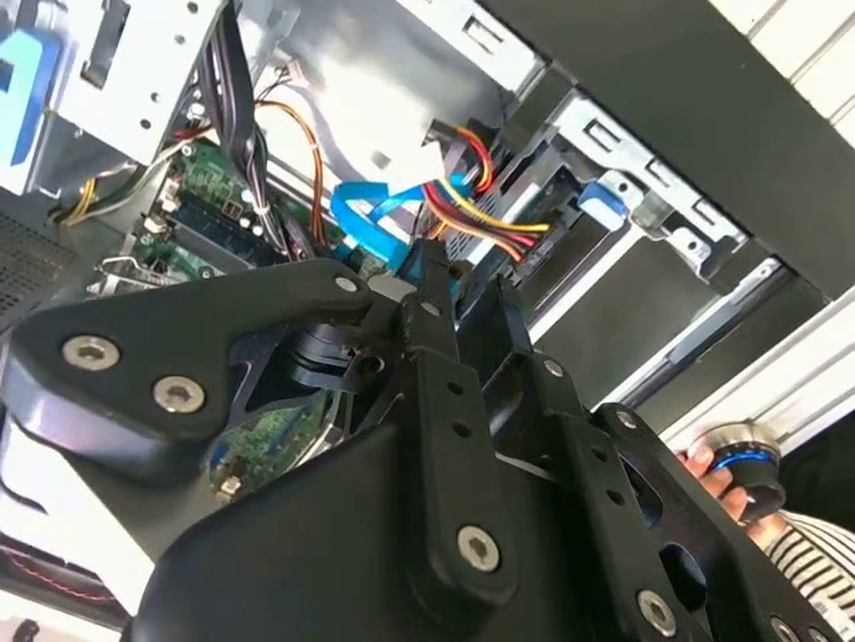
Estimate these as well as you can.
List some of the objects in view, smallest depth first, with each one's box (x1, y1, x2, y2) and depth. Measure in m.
blue flat cable: [330, 175, 469, 270]; 0.168 m
red and yellow cable: [423, 185, 522, 262]; 0.199 m
black cable bundle: [199, 1, 287, 254]; 0.199 m
red and yellow cable: [457, 127, 494, 194]; 0.246 m
green circuit board: [174, 142, 343, 247]; 0.328 m
green circuit board: [131, 234, 222, 280]; 0.357 m
green circuit board: [211, 392, 330, 495]; 0.454 m

